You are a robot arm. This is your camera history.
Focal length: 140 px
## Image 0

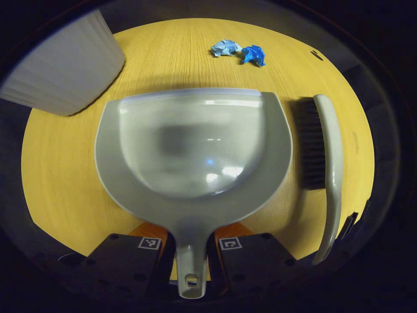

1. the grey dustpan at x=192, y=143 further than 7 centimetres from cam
yes
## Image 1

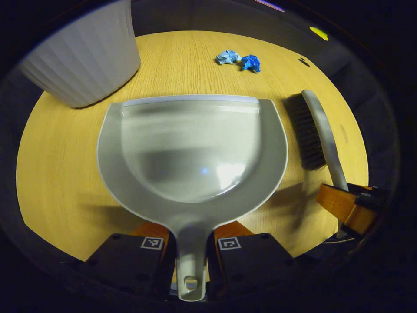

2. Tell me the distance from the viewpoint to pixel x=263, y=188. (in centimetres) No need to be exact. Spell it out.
twelve centimetres
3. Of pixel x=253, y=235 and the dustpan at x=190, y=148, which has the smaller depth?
pixel x=253, y=235
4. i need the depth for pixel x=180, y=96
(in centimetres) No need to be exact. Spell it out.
fourteen centimetres
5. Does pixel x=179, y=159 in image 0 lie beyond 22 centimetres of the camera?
no
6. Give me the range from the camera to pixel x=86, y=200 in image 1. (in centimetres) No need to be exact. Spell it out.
twelve centimetres
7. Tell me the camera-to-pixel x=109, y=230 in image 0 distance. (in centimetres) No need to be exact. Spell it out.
thirteen centimetres
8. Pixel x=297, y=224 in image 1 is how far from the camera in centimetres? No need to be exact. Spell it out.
fifteen centimetres
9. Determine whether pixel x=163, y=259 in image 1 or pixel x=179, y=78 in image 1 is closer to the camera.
pixel x=163, y=259 in image 1
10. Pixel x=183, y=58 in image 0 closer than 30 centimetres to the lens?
yes
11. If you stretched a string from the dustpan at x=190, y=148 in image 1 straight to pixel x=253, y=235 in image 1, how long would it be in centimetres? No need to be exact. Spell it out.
eleven centimetres
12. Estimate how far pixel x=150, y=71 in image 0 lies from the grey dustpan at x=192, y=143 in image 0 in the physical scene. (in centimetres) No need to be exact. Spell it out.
fourteen centimetres
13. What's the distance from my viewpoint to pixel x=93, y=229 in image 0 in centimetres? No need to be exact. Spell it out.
thirteen centimetres
